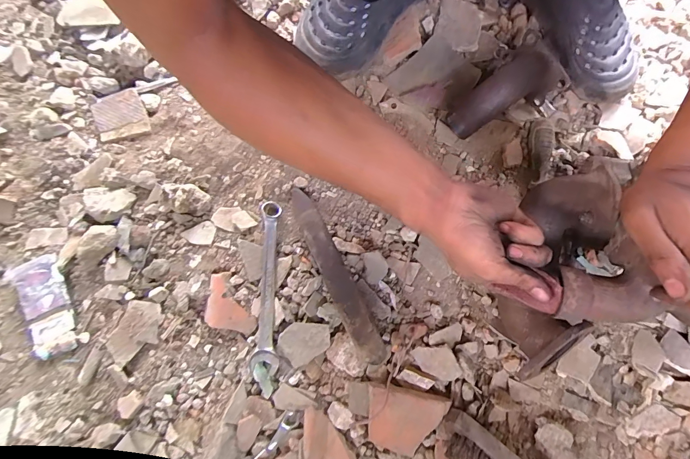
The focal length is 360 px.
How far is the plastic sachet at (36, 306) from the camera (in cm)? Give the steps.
Endpoints: (28, 261), (63, 353)
True size ≈ 12.3 cm
Size in the image = sqrt((63 - 28)^2 + (353 - 261)^2) = 98 px
Depth = focal length * true size / size in the image = 360 * 12.3 / 98 = 45.2 cm
